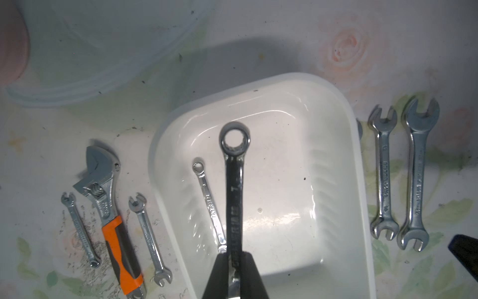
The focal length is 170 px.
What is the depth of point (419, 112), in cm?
18.4
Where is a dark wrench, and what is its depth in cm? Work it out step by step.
Position in the image: (420, 122)
Edges: (410, 239), (420, 113)
Apparent span = √((420 - 410)² + (239 - 113)²) = 126 px
True span ≈ 14.5 cm
Distance = focal length × true span / apparent span = 170 × 14.5 / 126 = 19.6 cm
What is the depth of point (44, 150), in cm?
19.8
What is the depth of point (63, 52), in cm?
17.8
